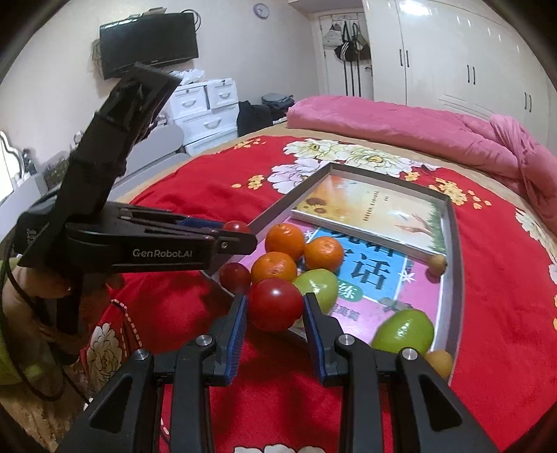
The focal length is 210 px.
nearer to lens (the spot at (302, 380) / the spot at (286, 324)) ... the spot at (286, 324)
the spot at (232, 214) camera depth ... 312 millimetres
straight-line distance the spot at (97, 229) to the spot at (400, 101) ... 2775 millimetres
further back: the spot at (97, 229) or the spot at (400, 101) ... the spot at (400, 101)
